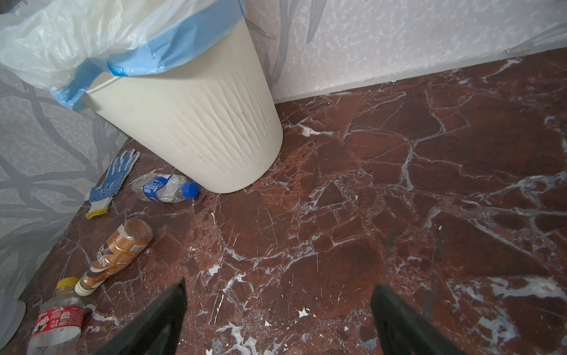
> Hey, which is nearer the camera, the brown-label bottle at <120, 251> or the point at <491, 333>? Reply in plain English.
Of the brown-label bottle at <120, 251> and the point at <491, 333>, the shallower in depth is the point at <491, 333>.
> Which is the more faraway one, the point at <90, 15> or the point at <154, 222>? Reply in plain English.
Depth comparison of the point at <90, 15> and the point at <154, 222>: the farther is the point at <154, 222>.
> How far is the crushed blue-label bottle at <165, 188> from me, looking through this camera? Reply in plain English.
Measured from the camera, the crushed blue-label bottle at <165, 188> is 42.5 centimeters away.
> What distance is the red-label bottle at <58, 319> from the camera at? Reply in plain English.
The camera sees the red-label bottle at <58, 319> at a depth of 33.2 centimeters.
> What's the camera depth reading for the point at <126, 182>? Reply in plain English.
The point at <126, 182> appears at a camera distance of 56.7 centimeters.
